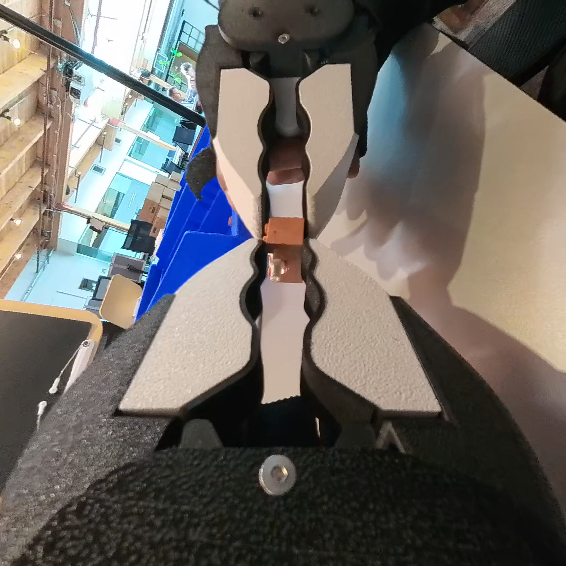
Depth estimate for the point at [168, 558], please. Around 4.3cm.
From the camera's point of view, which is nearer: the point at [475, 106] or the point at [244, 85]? The closer one is the point at [244, 85].
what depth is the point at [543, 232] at 12.7cm from the camera.
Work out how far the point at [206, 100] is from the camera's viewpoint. Its depth is about 15.0cm.
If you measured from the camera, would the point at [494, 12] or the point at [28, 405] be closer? the point at [28, 405]
